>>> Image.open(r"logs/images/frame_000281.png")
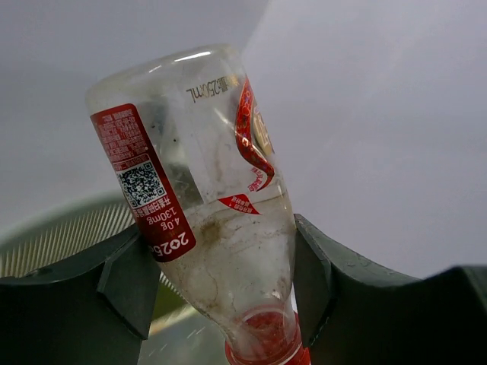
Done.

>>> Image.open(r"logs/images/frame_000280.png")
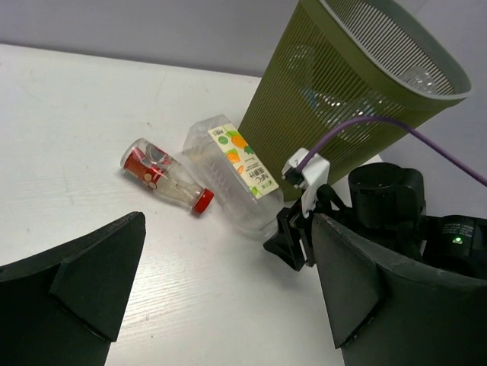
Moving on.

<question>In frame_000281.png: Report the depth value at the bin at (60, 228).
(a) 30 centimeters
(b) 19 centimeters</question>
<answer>a</answer>
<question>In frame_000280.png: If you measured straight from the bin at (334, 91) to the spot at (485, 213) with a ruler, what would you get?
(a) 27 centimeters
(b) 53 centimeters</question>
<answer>b</answer>
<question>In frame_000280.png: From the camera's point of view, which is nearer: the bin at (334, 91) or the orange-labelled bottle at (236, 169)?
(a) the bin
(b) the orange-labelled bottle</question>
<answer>a</answer>
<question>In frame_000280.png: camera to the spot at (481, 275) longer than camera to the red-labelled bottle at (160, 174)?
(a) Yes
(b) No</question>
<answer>b</answer>
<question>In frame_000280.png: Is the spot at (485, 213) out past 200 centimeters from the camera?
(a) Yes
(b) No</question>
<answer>b</answer>
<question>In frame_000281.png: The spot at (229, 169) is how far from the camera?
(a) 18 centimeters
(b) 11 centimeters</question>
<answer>b</answer>
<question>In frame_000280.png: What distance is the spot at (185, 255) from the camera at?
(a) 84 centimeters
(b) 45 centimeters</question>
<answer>b</answer>
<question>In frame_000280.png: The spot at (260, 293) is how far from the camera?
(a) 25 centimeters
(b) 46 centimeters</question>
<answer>b</answer>
